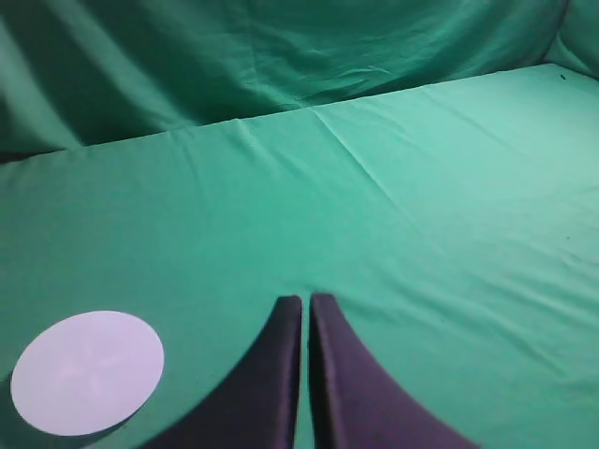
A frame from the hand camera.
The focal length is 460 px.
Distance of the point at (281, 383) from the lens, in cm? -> 8 cm
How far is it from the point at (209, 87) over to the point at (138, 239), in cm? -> 34 cm
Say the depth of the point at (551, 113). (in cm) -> 79 cm
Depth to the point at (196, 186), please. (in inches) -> 25 in
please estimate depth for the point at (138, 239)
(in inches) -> 21 in
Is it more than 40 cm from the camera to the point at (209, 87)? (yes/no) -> yes
